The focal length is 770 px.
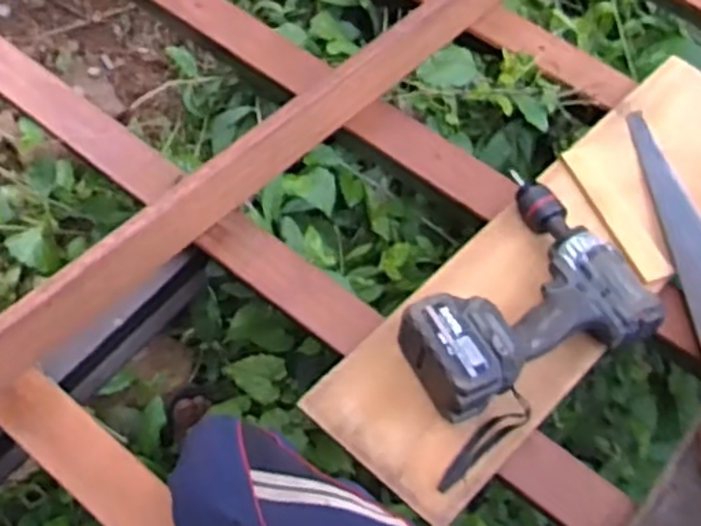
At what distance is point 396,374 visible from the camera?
31.62 inches

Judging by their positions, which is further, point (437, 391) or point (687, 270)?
point (687, 270)

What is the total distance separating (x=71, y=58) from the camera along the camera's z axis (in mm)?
1369

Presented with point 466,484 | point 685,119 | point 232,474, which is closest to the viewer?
point 232,474

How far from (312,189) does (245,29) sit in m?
0.234

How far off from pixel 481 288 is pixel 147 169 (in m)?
0.421

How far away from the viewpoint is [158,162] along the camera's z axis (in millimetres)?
943

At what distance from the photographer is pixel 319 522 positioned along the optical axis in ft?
2.078

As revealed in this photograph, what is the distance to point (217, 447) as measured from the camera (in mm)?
704

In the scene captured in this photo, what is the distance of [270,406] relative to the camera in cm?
102.9

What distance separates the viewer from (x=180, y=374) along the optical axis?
3.718 ft

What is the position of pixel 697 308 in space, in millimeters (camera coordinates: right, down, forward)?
(378, 50, 856)

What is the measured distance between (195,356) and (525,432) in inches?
21.13

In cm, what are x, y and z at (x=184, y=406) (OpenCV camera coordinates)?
(-23.5, 20.2, 108.7)

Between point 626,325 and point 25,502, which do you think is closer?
point 626,325

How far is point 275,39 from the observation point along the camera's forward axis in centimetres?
103.6

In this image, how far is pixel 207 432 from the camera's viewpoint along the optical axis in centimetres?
72.4

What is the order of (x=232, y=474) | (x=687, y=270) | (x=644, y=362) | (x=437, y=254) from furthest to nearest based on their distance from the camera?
(x=644, y=362)
(x=437, y=254)
(x=687, y=270)
(x=232, y=474)

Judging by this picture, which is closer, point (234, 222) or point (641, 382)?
point (234, 222)

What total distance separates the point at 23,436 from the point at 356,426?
333 mm

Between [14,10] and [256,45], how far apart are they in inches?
24.17

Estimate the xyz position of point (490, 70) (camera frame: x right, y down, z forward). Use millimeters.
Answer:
(193, -264, 1072)

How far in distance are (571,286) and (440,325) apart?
161 millimetres
